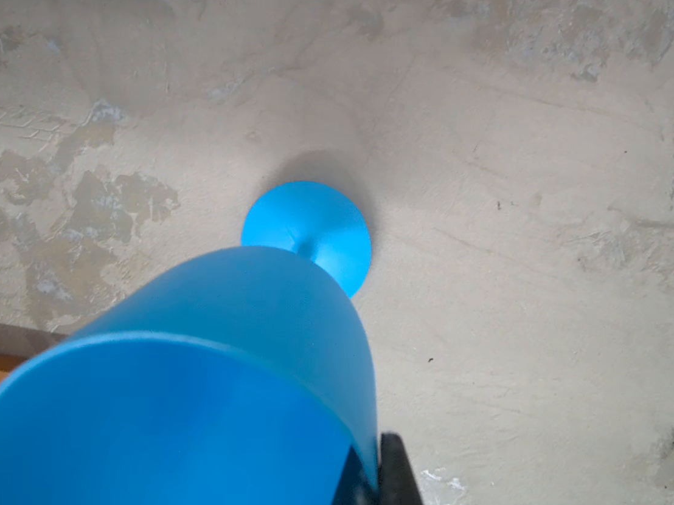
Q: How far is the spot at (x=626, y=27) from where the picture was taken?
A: Depth: 9.1 in.
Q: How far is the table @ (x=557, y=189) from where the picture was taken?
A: Depth: 9.5 in.
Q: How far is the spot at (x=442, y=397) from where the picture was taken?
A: Depth: 10.1 in.
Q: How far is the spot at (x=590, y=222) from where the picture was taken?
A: Depth: 9.5 in.
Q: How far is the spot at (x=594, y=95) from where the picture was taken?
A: Depth: 9.3 in.
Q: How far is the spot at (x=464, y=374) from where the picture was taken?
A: Depth: 10.0 in.
